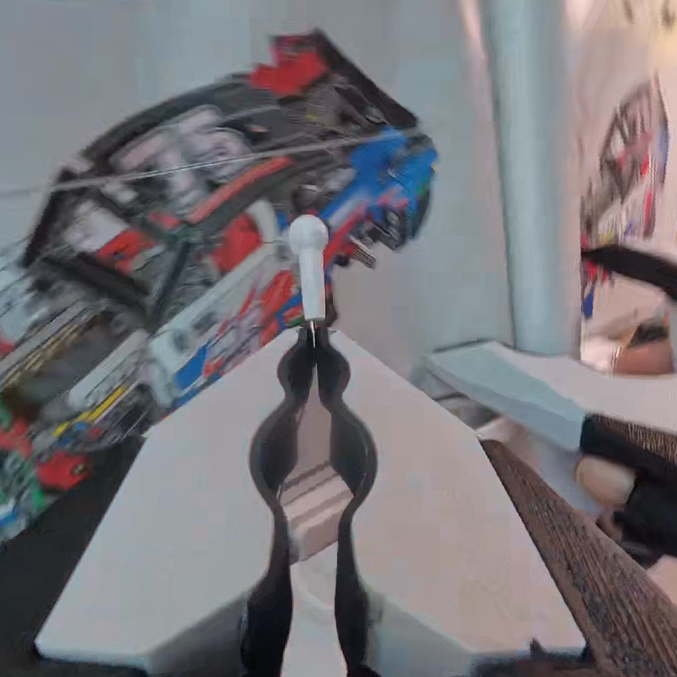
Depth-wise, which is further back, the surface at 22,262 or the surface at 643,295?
the surface at 643,295
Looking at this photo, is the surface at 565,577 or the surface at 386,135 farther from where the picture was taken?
the surface at 386,135
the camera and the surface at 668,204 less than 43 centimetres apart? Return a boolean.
true
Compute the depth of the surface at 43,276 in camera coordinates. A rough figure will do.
~14 centimetres
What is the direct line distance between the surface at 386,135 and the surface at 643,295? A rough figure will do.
~18 centimetres
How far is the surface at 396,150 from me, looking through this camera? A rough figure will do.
~19 centimetres
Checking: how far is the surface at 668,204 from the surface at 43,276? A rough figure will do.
~32 centimetres
